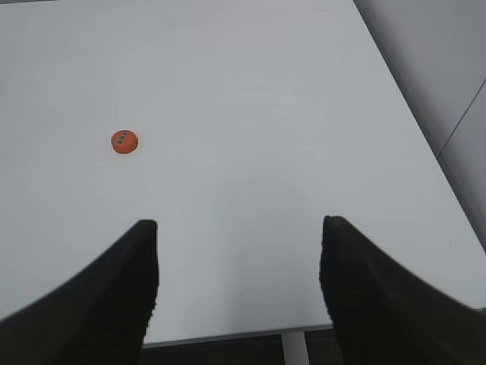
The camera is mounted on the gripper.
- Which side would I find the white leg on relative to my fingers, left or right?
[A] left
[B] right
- B
